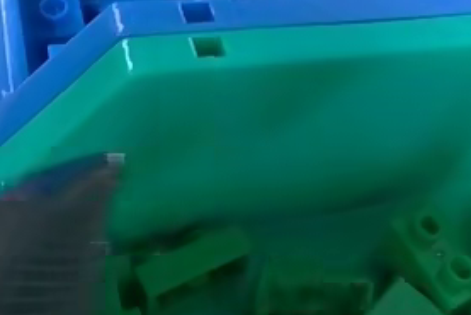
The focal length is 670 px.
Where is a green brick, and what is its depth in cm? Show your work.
Pixel: (306, 302)
Endpoints: (256, 299), (370, 306)
Apparent size = √((370 − 256)² + (306 − 299)²) = 114 px
Actual size ≈ 3.2 cm
Distance from the camera = focal length × actual size ÷ apparent size = 670 × 3.2 ÷ 114 = 18.8 cm
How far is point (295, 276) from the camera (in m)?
0.186
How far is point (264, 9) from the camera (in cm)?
15.3
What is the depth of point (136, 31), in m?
0.137
